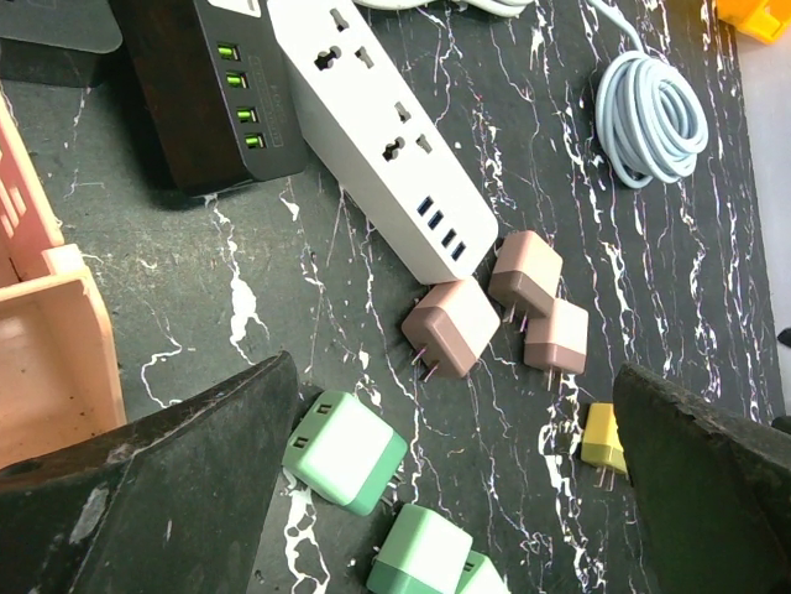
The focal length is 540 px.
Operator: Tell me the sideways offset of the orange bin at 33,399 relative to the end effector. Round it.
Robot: left: 14 centimetres
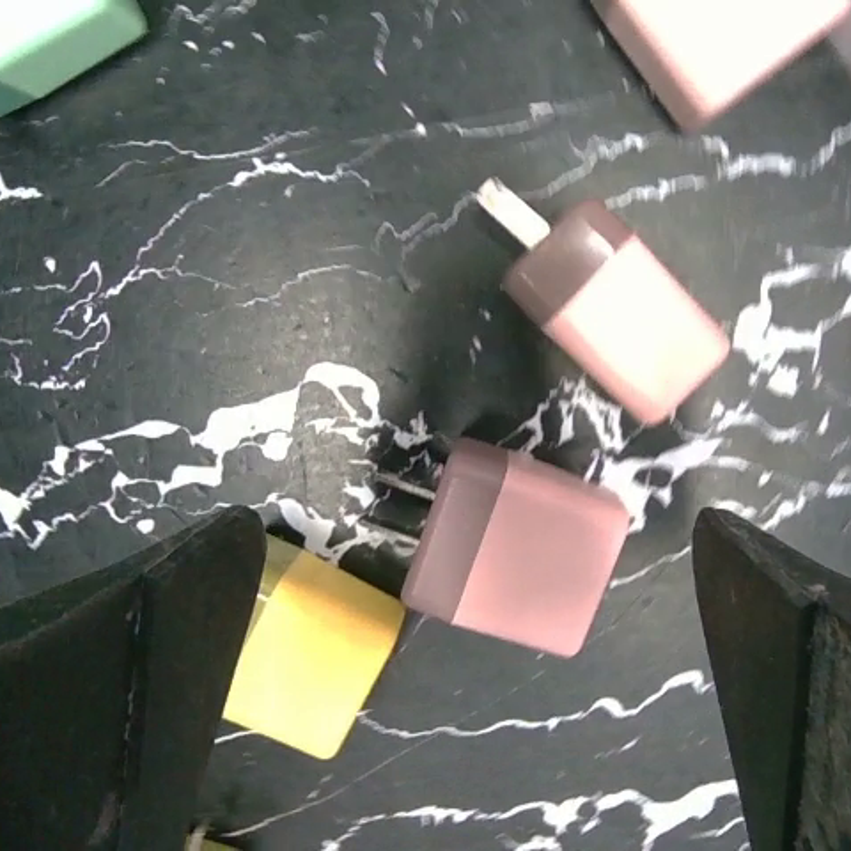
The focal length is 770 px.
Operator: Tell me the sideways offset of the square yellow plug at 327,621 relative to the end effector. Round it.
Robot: left: 4 centimetres
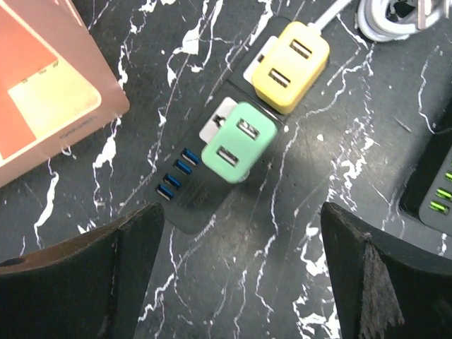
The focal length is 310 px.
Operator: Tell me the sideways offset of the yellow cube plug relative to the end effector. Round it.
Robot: right: 3 centimetres
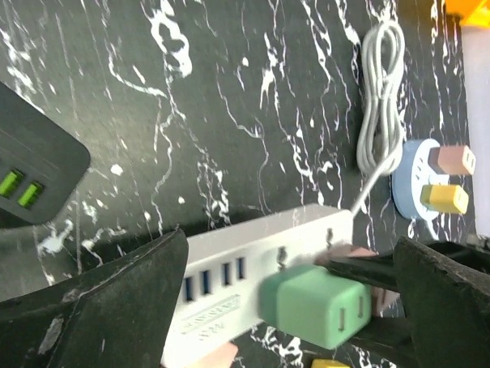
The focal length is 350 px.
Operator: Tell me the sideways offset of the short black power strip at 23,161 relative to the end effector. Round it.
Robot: left: 12 centimetres
